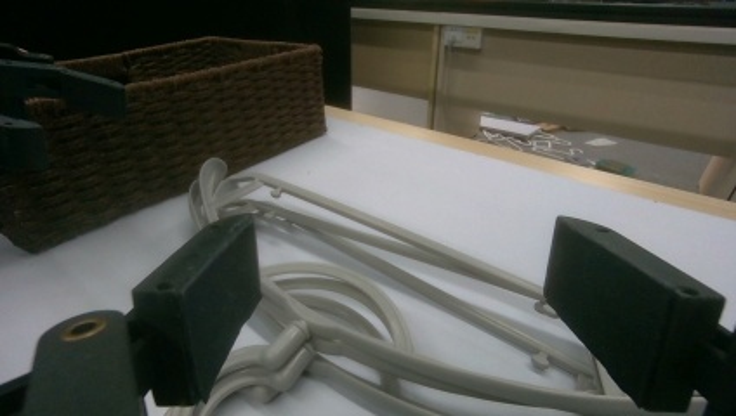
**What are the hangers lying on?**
The hangers are lying on a white table surface.

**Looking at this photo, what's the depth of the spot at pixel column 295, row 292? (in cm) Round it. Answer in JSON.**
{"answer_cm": 28}

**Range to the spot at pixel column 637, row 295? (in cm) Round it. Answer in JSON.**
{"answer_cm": 7}

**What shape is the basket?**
The basket is rectangular with an open top.

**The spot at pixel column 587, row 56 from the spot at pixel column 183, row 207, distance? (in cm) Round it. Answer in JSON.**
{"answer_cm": 153}

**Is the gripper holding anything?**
No, its jaws are open and nothing is held between them.

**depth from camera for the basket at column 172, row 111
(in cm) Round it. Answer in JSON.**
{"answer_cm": 38}

